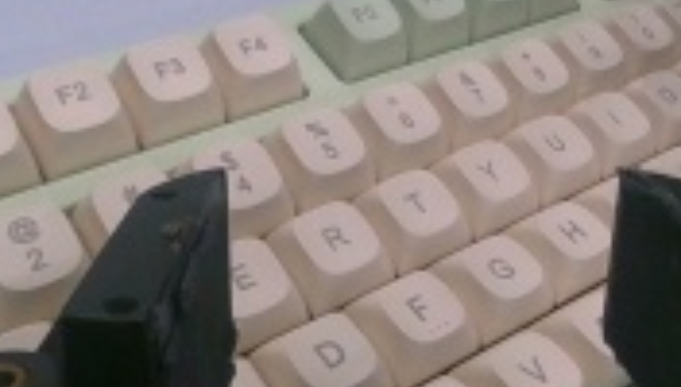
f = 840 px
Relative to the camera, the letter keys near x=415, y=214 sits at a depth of 15.5 cm.
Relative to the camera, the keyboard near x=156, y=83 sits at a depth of 15.8 cm.
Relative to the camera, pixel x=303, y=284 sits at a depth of 14.3 cm.
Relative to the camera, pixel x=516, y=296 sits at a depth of 14.8 cm.
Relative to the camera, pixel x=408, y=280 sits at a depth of 14.6 cm.
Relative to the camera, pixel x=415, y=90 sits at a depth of 17.3 cm.
